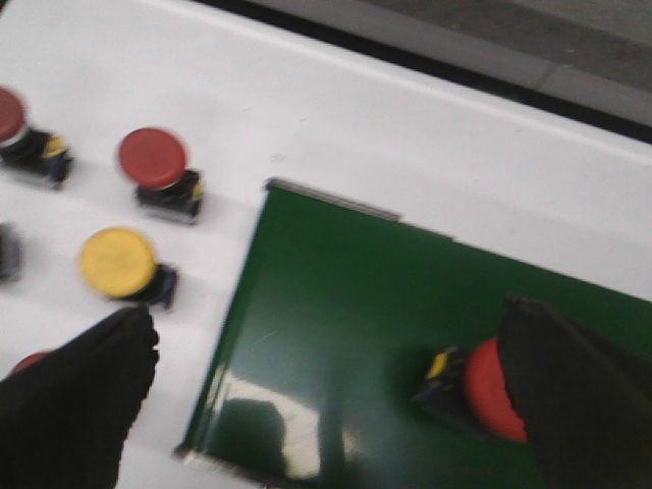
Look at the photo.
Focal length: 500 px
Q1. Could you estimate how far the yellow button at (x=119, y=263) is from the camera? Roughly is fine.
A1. 26 centimetres.

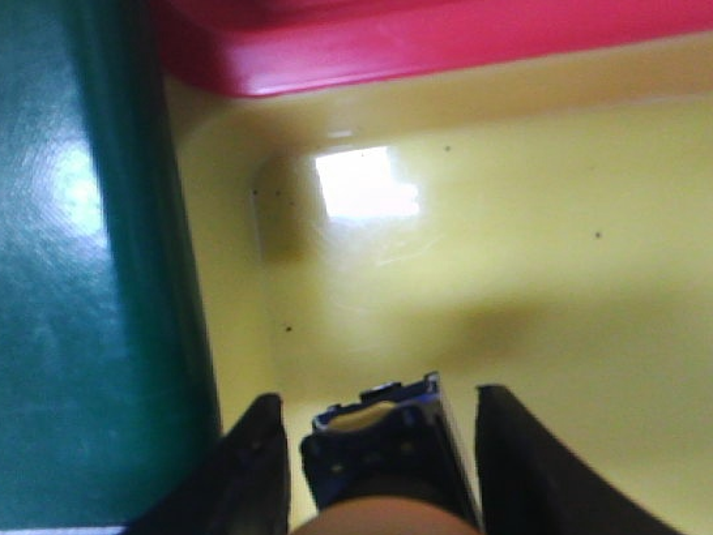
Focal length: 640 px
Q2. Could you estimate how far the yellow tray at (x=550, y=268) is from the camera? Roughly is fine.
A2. 17 centimetres.

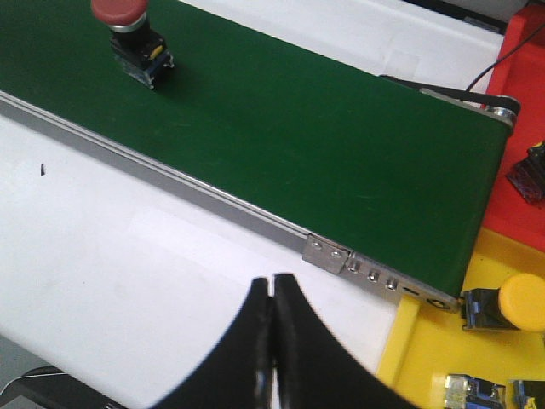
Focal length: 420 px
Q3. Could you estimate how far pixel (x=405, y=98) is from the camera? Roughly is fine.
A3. 34 centimetres.

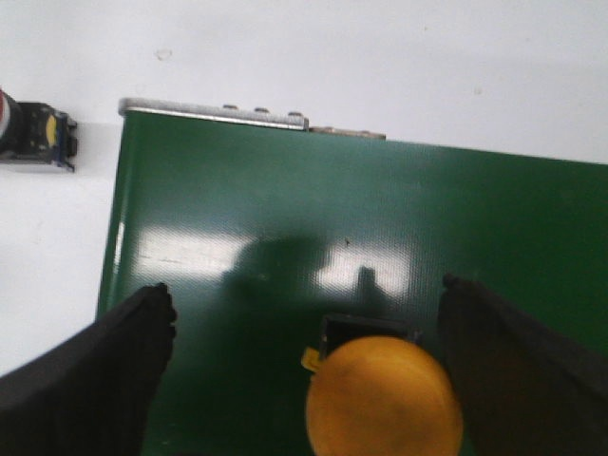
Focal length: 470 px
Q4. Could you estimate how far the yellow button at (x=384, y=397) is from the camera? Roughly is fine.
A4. 11 centimetres.

